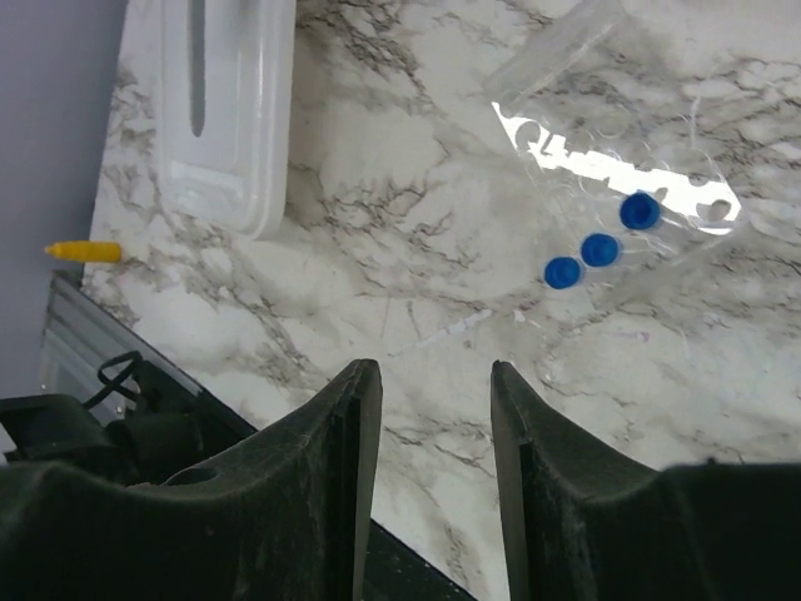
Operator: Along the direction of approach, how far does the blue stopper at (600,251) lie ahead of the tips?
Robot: Around 2.6in.
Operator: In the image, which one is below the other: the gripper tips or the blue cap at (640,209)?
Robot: The gripper tips.
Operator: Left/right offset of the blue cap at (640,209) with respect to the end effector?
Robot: 2.9in right.
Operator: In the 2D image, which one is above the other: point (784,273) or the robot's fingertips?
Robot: Point (784,273).
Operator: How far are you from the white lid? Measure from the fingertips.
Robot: Around 11.7in.
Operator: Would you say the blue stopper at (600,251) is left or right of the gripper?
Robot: Right.
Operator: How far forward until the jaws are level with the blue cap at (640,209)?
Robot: Around 2.8in.
